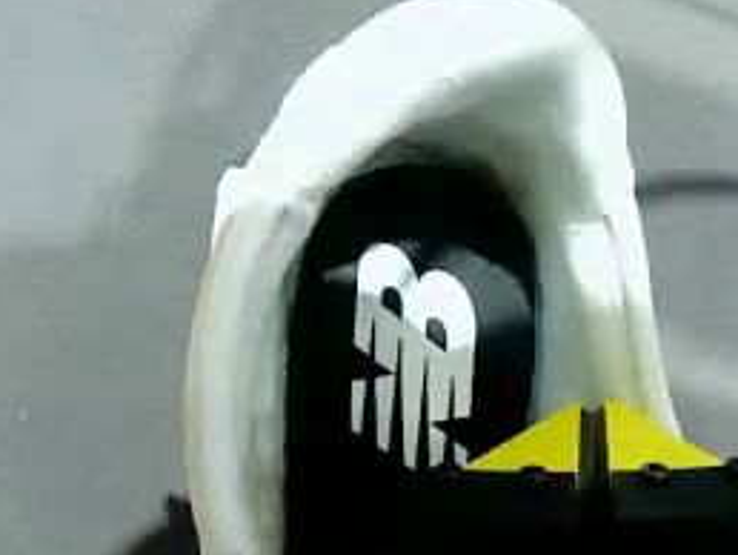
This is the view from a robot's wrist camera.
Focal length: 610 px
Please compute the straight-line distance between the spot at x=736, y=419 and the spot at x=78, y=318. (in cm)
22.5 centimetres

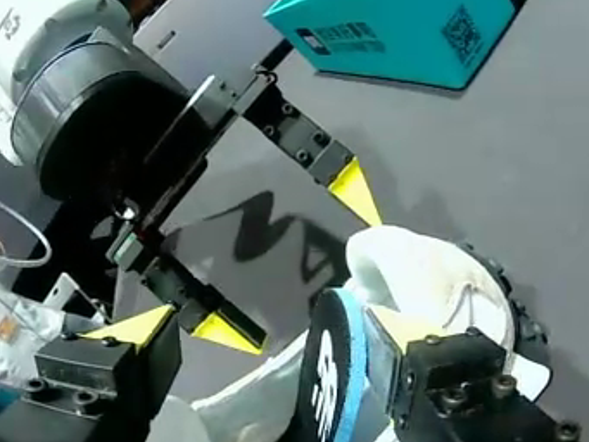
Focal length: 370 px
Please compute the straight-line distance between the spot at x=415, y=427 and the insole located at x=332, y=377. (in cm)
4.6 centimetres

